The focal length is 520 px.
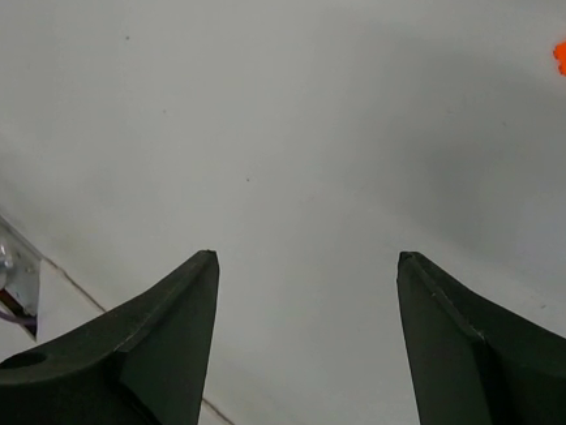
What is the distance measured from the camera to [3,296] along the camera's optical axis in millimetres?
670

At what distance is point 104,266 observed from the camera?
0.54 m

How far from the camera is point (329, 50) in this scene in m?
0.32

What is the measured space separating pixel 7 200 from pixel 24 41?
0.665 ft

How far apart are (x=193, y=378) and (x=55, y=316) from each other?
21.91 inches

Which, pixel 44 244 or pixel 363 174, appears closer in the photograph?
pixel 363 174

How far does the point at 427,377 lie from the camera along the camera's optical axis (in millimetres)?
114

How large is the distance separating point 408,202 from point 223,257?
0.17 metres

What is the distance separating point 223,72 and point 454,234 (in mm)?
199

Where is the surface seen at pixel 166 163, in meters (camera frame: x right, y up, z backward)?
(-0.097, 0.041, -0.437)

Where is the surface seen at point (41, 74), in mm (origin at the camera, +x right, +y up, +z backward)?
(-240, 137, -517)

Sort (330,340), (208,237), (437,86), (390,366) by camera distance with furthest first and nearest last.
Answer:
(208,237) > (330,340) > (390,366) > (437,86)

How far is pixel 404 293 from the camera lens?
139 millimetres

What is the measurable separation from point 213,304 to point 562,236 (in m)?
0.20

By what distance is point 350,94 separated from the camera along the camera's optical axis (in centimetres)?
31.4

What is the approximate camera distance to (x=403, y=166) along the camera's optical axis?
1.002ft

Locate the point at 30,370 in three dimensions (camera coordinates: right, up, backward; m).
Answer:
(-0.033, -0.021, -0.070)

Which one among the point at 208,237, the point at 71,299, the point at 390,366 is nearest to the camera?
the point at 390,366

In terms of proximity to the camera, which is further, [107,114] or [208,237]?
[107,114]

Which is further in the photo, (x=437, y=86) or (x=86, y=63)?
(x=86, y=63)

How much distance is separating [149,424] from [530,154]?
237mm

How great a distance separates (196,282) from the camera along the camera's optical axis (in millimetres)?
123

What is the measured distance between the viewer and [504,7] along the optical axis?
24.8cm
